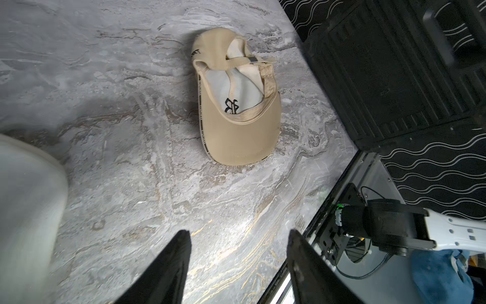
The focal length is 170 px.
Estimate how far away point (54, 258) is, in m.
0.20
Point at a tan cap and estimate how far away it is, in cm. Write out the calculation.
Pixel: (240, 137)
Edge pixels: (230, 30), (245, 164)
Size in the image = sqrt((245 - 230)^2 + (164 - 30)^2) = 135 px
True size ≈ 25.5 cm
Depth = focal length * true size / size in the image = 170 * 25.5 / 135 = 32.1 cm
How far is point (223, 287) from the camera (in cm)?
26.9
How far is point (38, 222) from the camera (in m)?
0.19
